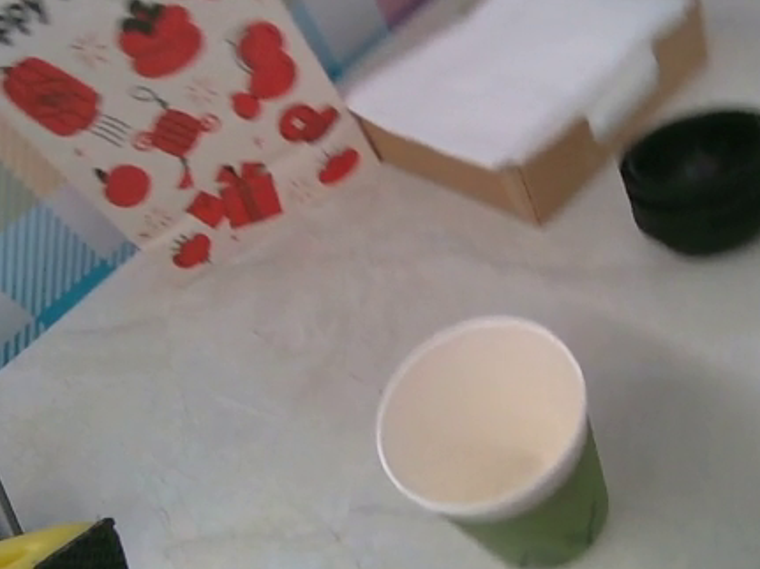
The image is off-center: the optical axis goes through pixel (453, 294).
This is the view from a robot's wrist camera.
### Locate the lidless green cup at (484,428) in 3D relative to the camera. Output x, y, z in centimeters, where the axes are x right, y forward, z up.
(1.4, 32.3, -6.2)

